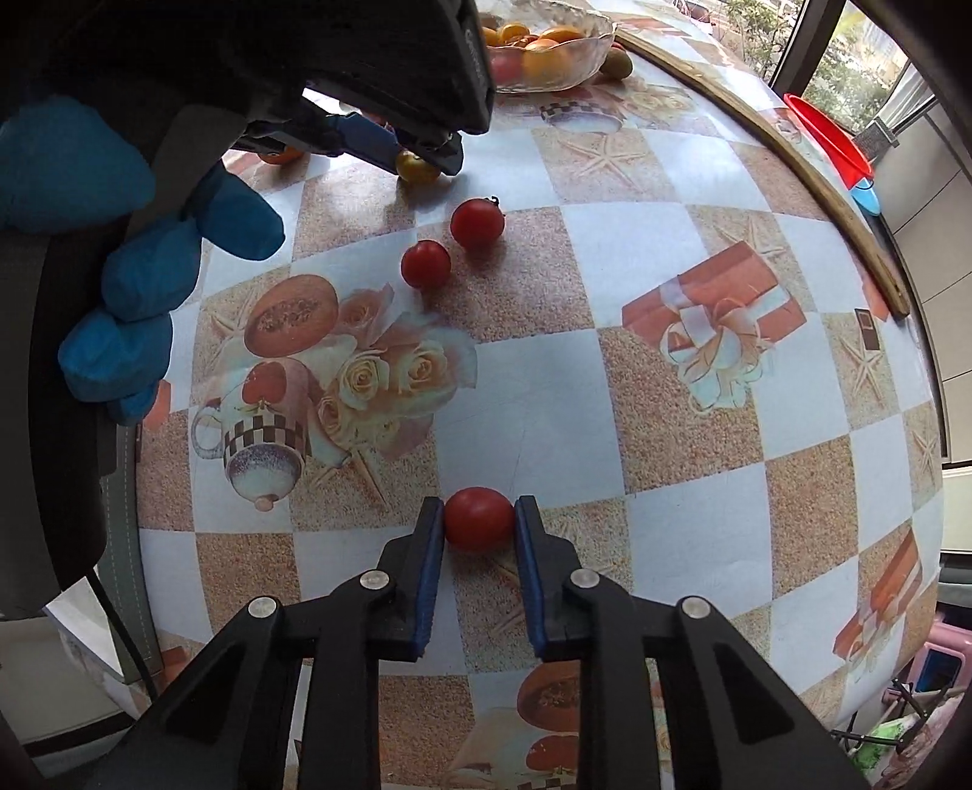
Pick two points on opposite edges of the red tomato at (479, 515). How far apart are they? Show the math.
Real span ~ 2.1 cm
Opposite edges: (479, 487), (479, 551)
Span in the image = 551 - 487 = 64 px
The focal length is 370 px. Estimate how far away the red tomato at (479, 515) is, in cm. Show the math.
Depth = focal length * real span / span in the image = 370 * 2.1 / 64 = 12.1 cm
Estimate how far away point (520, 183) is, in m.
0.15
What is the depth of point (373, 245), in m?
0.15
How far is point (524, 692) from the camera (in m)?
0.11
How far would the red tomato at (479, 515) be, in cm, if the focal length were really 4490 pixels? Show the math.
Depth = focal length * real span / span in the image = 4490 * 2.1 / 64 = 147.3 cm
